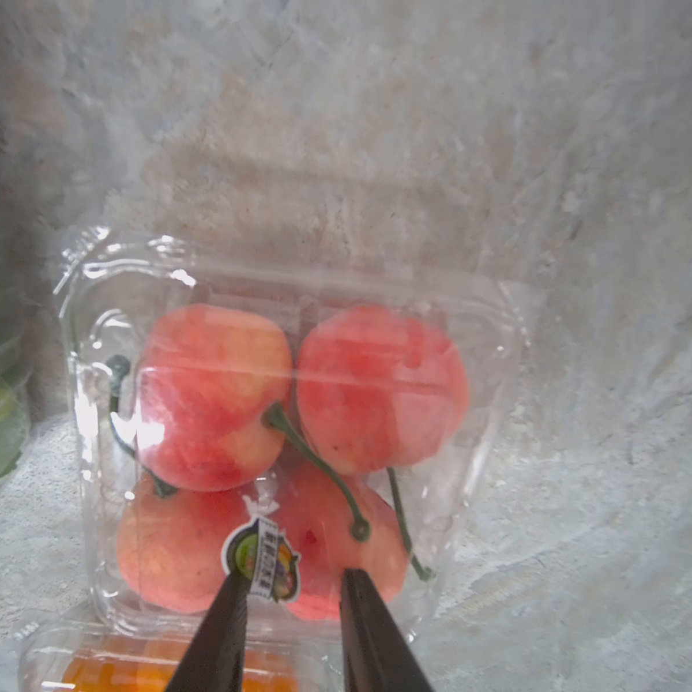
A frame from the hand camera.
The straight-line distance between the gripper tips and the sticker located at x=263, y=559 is 1 centimeter.
